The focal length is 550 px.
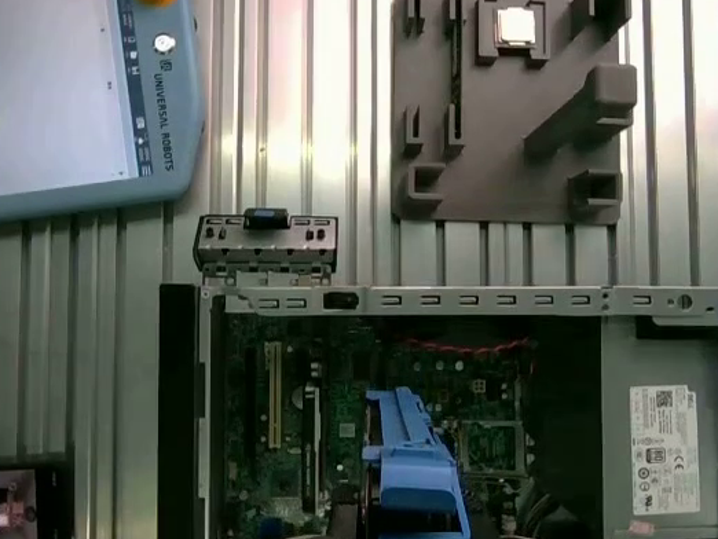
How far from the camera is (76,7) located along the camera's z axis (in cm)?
45.5

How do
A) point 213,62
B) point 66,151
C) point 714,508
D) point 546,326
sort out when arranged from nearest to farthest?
point 714,508, point 546,326, point 66,151, point 213,62

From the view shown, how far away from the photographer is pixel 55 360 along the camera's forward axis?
46.4 cm

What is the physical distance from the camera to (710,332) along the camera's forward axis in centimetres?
32.5

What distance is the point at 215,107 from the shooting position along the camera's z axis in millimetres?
484

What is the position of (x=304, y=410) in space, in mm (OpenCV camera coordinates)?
(-39, 101, 388)

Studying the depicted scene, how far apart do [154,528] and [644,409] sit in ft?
1.298

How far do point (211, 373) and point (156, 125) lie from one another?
234 mm

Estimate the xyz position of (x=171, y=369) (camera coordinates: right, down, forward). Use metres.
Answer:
(-0.103, 0.055, 0.299)

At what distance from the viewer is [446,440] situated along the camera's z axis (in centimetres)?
45.1

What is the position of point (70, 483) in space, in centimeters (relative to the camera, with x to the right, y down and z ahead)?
(-24.3, 18.1, 45.7)

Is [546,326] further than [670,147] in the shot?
No

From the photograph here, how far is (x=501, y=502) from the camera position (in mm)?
450

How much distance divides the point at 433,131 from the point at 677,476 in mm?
324

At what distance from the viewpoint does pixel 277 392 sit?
444 mm

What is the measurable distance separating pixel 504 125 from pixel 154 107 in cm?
29.8

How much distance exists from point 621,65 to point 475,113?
15.0 centimetres

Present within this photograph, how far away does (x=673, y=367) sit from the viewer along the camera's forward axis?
325 mm

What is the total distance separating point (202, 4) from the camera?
491mm

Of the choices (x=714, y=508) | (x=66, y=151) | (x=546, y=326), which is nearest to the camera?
(x=714, y=508)

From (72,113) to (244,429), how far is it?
294 millimetres

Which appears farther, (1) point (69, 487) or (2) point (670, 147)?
(2) point (670, 147)

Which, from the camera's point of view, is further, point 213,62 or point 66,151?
point 213,62
